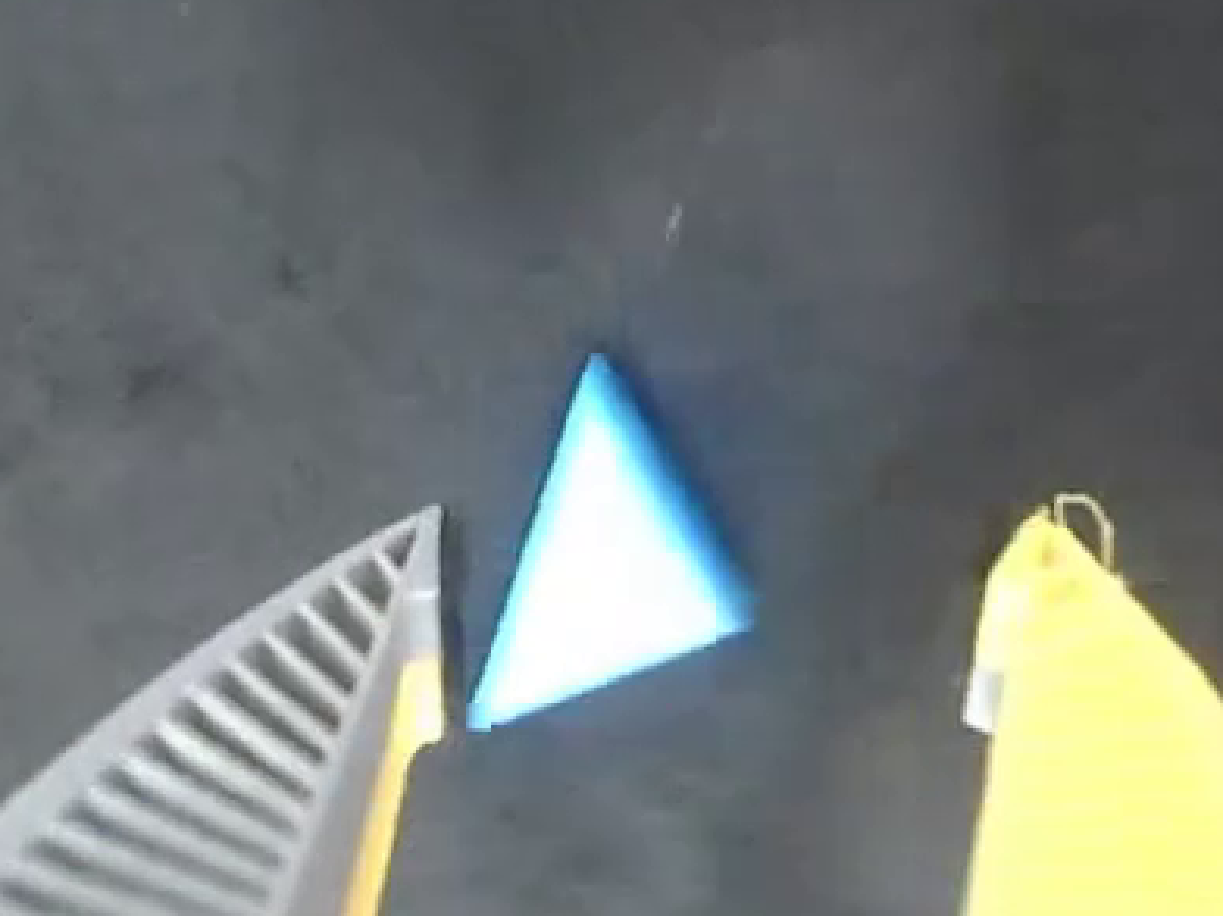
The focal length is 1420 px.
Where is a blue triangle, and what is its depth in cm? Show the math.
Location: (624, 586)
Endpoints: (525, 538), (745, 610)
Span in the image = √((745 - 525)² + (610 - 538)²) = 231 px
True span ≈ 2.7 cm
Distance from the camera = focal length · true span / span in the image = 1420 · 2.7 / 231 = 16.6 cm
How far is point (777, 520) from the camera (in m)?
0.160
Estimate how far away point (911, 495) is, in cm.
15.8
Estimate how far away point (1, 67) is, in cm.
13.8
